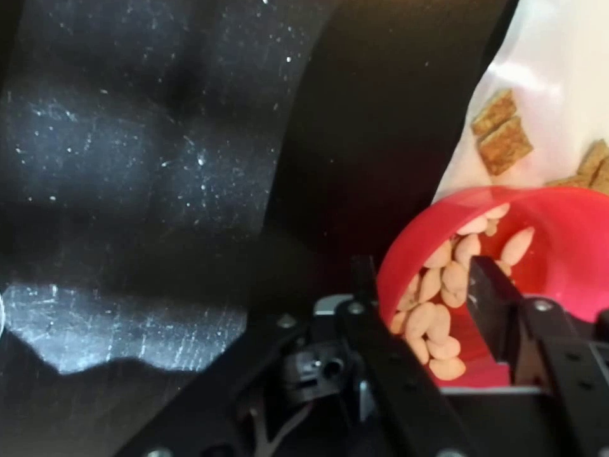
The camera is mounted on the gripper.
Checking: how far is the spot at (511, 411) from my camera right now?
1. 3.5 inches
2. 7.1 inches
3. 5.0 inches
1. 3.5 inches
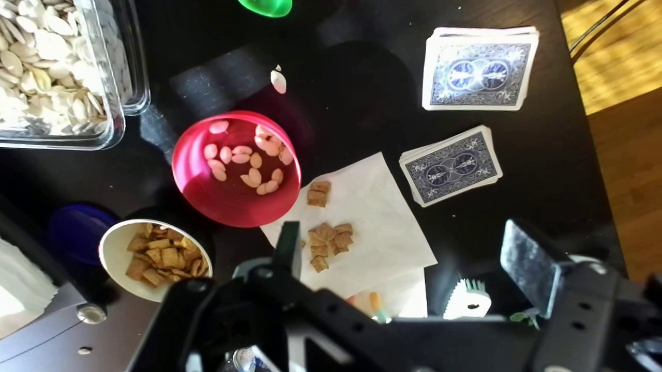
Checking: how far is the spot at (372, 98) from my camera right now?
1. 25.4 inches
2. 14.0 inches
2. 14.0 inches
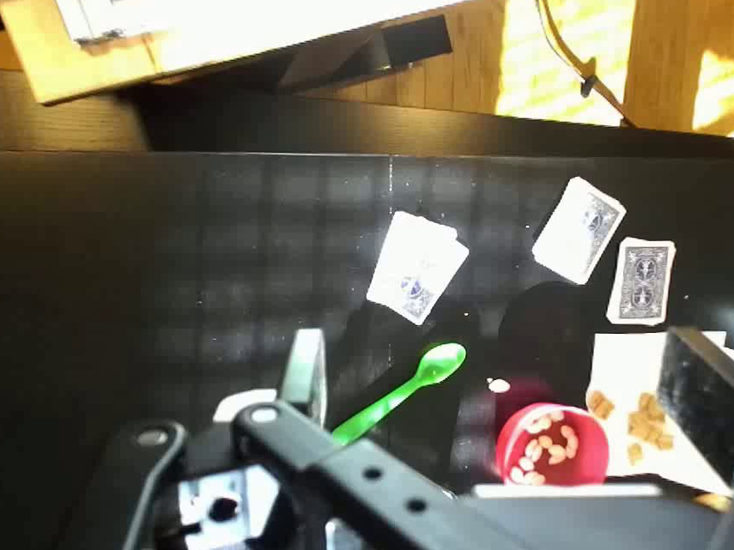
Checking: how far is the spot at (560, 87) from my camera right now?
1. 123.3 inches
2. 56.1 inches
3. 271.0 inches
2. 56.1 inches
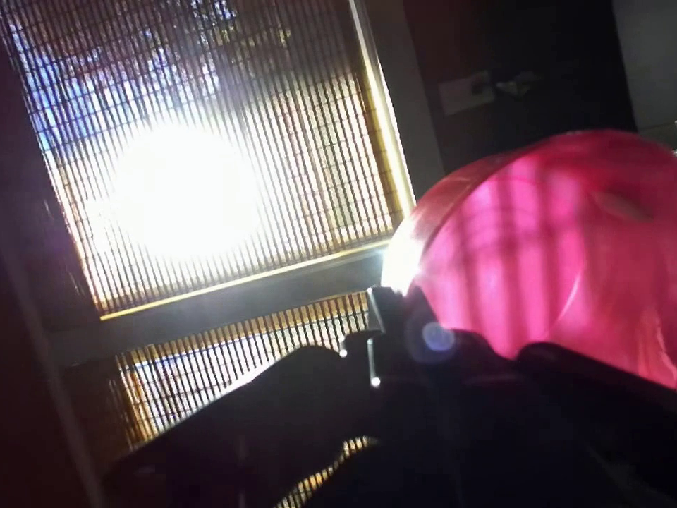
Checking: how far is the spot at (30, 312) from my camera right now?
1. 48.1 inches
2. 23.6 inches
1. 48.1 inches
